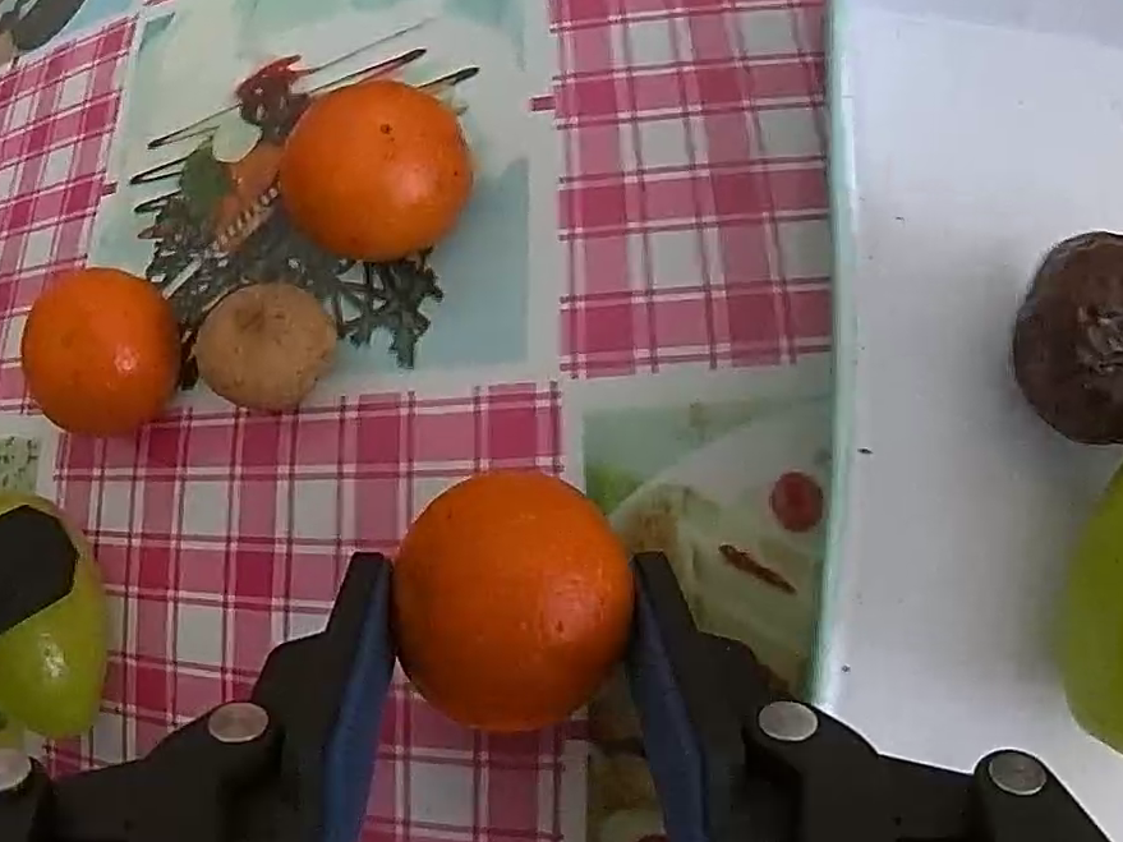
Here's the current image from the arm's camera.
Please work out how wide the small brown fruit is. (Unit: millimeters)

24 millimetres

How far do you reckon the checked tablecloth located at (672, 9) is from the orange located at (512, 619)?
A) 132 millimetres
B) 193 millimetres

A) 132 millimetres

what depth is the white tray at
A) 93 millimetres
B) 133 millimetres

B) 133 millimetres

